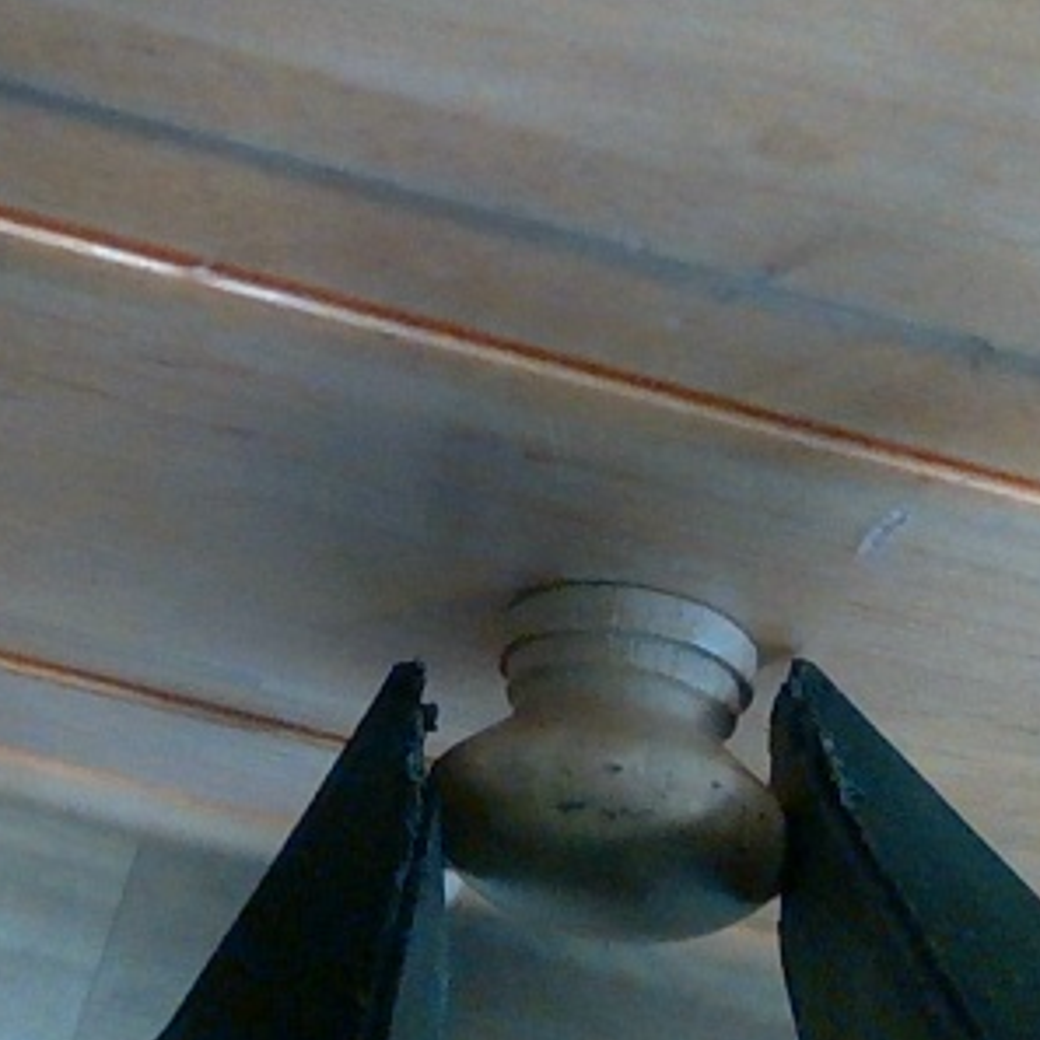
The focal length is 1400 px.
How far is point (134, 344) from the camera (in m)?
0.08
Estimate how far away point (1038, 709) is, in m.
0.10
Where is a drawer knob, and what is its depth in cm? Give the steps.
Location: (614, 768)
Edge pixels: (609, 583), (609, 940)
Size in the image = 940 − 583 = 357 px
True size ≈ 2.3 cm
Distance from the camera = focal length × true size / size in the image = 1400 × 2.3 / 357 = 9.0 cm
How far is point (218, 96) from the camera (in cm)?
6.2
